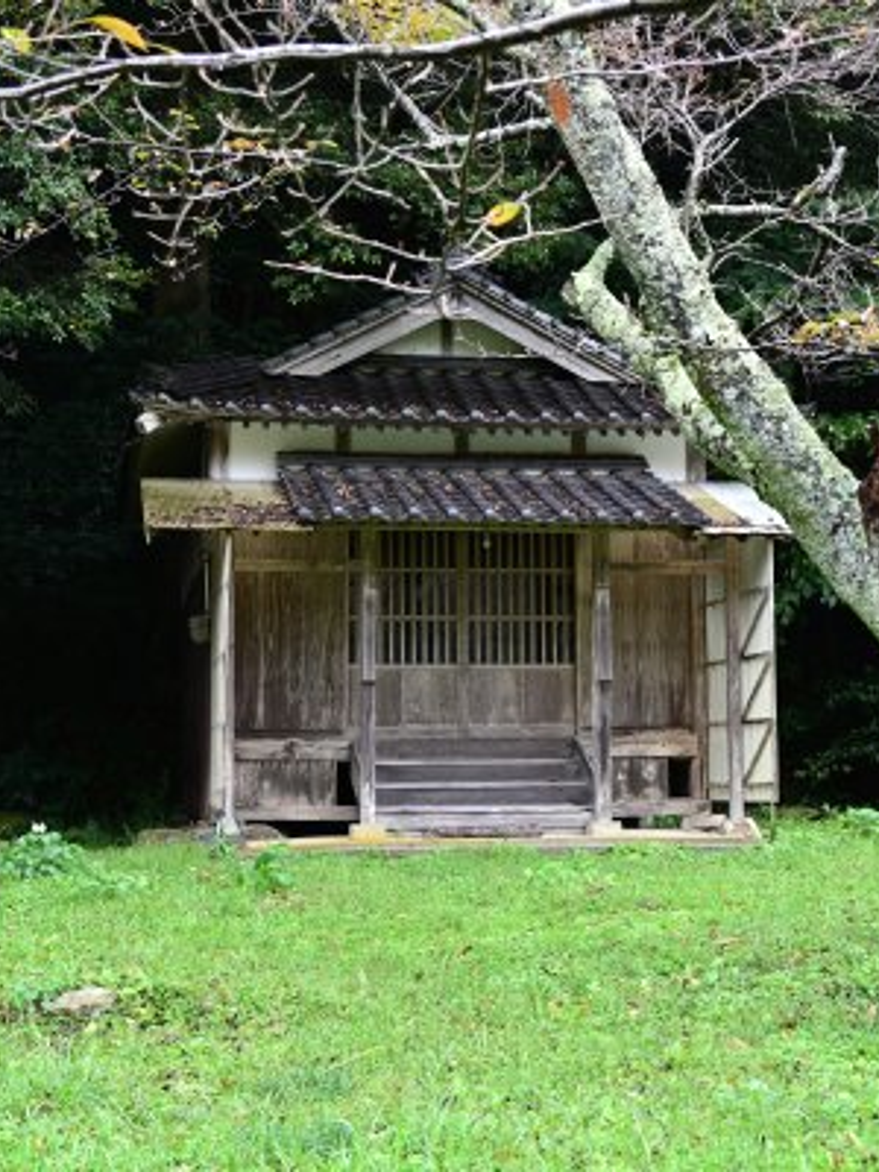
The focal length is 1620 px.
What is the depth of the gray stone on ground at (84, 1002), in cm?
695.1
